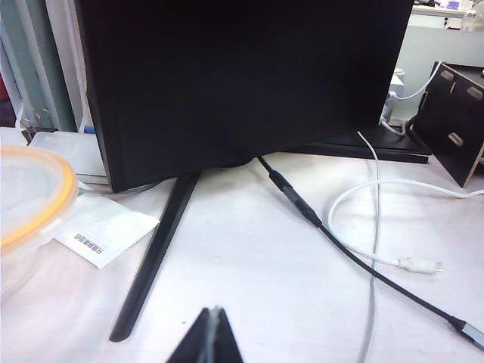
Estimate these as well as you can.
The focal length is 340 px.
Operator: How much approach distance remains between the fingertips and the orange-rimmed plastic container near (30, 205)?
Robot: about 14 centimeters
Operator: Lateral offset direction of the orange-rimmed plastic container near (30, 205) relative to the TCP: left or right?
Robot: left
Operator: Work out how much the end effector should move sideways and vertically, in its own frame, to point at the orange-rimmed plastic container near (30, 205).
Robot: 15 centimeters to the left, then 5 centimeters down
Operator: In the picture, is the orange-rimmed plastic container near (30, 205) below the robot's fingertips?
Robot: no
